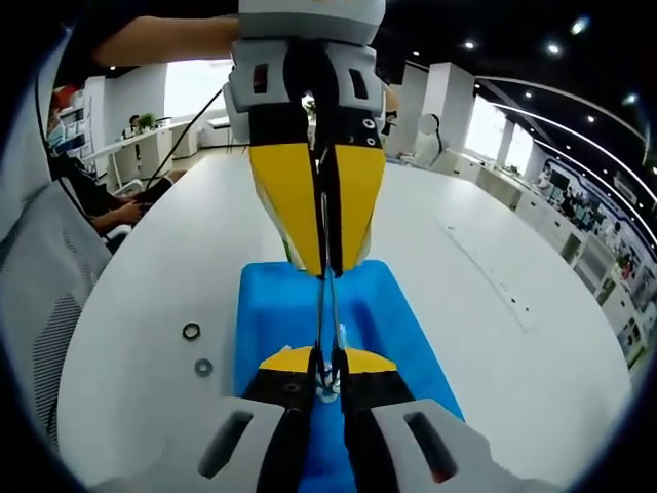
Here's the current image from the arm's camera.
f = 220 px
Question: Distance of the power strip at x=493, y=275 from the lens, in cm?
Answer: 28.7 centimetres

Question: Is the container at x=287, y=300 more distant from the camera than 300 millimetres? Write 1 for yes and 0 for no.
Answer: 0

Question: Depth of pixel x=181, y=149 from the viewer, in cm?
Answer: 295.8 centimetres

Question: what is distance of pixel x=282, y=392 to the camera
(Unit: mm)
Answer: 65 millimetres

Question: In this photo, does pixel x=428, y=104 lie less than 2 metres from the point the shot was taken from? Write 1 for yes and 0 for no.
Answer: 0

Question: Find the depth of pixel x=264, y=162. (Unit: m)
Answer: 0.067 metres

